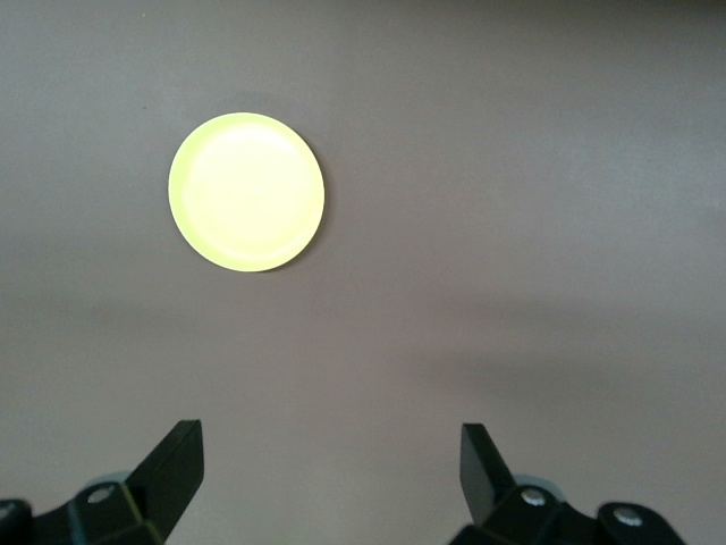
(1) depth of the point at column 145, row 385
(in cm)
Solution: Approximately 58.2 cm.
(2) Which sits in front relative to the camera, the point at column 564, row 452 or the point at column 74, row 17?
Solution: The point at column 74, row 17.
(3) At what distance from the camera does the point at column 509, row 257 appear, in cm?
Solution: Approximately 54.4 cm.
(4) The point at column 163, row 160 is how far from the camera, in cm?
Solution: Approximately 52.9 cm.
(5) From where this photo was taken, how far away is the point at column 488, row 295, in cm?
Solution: Approximately 55.3 cm.
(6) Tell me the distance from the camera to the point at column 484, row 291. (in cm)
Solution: Approximately 55.2 cm.
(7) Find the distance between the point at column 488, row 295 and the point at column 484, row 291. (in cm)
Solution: Approximately 0.7 cm.
